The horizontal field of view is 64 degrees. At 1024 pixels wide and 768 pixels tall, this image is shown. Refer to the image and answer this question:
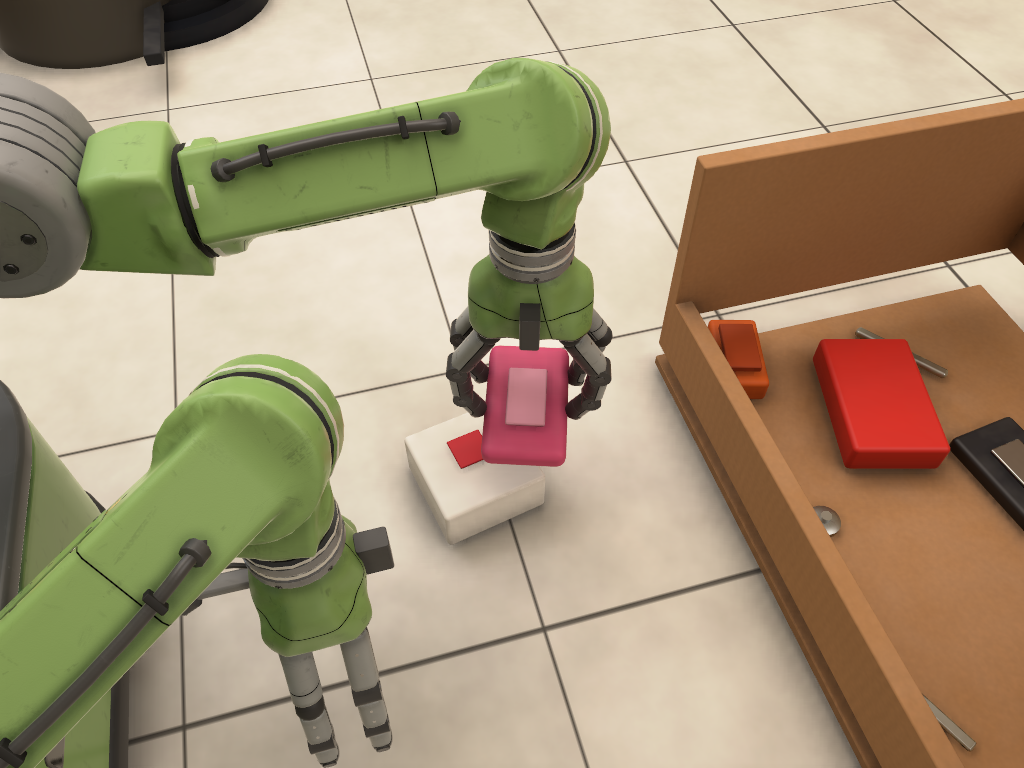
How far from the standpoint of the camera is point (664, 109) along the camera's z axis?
1.19 m

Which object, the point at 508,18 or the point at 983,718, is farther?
the point at 508,18

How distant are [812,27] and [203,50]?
0.99m

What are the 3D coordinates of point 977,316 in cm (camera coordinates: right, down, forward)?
(51.6, -7.5, 90.5)

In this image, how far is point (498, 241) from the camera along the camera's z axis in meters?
0.55

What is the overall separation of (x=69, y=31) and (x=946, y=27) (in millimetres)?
1379

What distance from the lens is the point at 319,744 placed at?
535 millimetres

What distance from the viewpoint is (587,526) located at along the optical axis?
76.2 centimetres

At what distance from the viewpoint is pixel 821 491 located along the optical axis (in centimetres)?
76.5

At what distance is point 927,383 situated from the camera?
84.5 cm

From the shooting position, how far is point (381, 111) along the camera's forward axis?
0.46 m

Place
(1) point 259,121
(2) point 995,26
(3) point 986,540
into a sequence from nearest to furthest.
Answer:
(3) point 986,540 → (1) point 259,121 → (2) point 995,26

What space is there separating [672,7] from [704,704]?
1.16m

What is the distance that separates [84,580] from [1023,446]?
785 millimetres

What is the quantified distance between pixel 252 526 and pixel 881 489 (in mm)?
609

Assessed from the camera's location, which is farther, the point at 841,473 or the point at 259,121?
the point at 259,121

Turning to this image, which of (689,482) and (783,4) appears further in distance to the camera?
(783,4)

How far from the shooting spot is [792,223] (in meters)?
0.74

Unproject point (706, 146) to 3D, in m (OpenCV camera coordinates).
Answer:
(0.270, -0.330, 1.135)

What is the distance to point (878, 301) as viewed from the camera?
0.94 m

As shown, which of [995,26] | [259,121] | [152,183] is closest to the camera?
[152,183]

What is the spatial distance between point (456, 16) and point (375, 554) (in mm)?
1121

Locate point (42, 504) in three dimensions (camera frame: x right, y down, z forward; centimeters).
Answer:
(-30.7, 7.9, 53.4)
